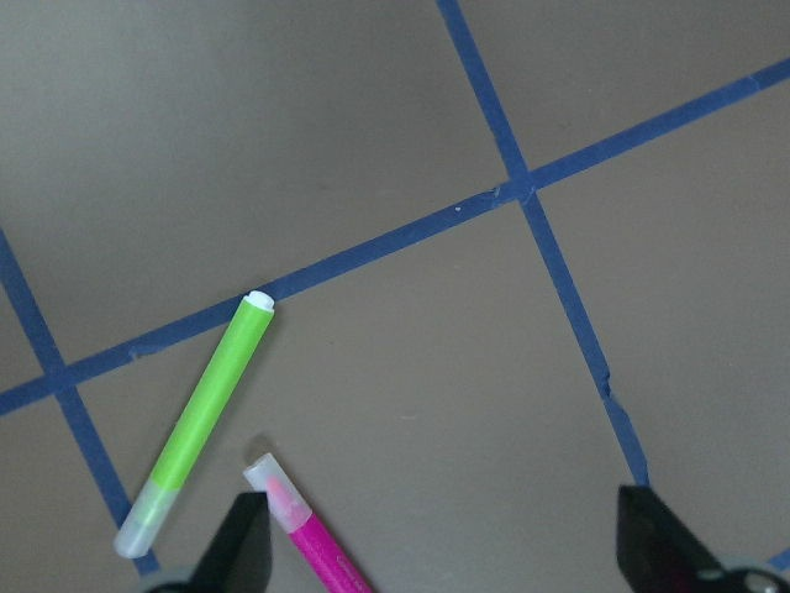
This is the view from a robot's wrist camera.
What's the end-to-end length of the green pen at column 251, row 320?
~13.4 cm
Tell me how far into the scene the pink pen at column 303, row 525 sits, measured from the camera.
~26.8 cm
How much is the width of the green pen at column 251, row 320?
~1.4 cm
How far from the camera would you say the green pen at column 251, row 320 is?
~26.2 cm
